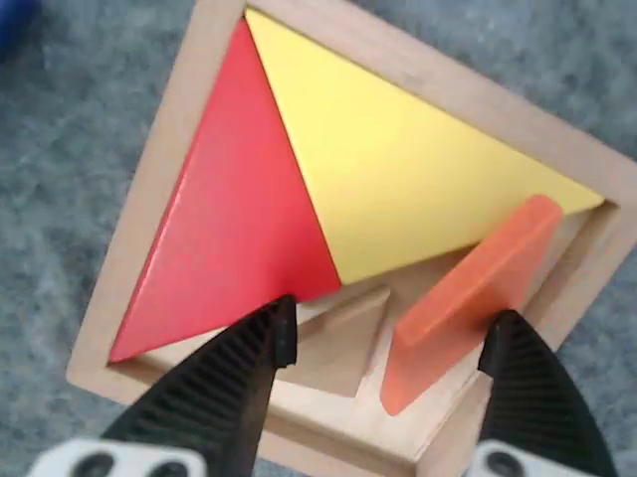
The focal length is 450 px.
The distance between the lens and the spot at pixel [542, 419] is 3 in.
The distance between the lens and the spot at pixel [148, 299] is 5 in.
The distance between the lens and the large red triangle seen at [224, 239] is 5 in.
